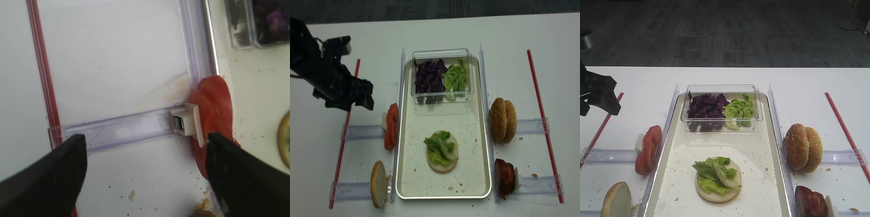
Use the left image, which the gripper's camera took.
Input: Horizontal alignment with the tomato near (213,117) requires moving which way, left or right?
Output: Right.
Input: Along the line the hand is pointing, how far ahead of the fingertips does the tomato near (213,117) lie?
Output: Around 0.084m.
